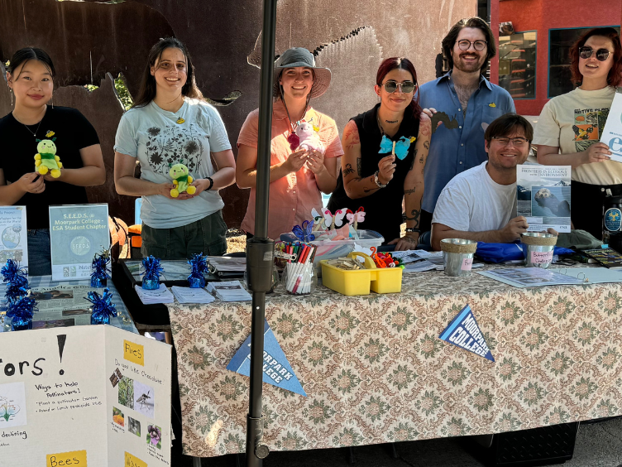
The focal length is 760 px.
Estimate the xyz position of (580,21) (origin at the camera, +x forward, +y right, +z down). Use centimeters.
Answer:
(2167, 740, -586)

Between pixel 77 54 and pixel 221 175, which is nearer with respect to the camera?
pixel 221 175

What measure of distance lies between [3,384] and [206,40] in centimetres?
493

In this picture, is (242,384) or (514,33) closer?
(242,384)

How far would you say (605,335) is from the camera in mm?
3259

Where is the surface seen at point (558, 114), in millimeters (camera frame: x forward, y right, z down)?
(4037, 1267, -614)

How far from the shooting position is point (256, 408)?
8.31 feet

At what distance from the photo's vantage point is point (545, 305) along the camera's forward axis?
3.13 m

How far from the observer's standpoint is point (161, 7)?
6.74 m

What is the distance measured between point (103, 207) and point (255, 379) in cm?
117

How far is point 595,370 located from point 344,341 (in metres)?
1.11

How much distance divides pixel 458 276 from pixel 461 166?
1133 millimetres

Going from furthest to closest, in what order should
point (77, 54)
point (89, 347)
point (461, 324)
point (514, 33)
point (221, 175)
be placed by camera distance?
point (514, 33)
point (77, 54)
point (221, 175)
point (461, 324)
point (89, 347)

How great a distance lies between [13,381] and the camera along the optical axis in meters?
2.43

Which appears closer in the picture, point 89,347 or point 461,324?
point 89,347

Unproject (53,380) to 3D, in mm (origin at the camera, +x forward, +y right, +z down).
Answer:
(2471, -857, 489)

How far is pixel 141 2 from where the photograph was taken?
6.73 meters

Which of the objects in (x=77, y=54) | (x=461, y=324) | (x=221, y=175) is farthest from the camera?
(x=77, y=54)

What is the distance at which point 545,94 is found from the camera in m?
22.6

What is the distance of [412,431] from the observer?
9.99ft

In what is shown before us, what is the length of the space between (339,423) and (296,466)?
0.56 meters

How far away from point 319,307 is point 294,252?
0.24 m

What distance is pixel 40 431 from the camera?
248cm
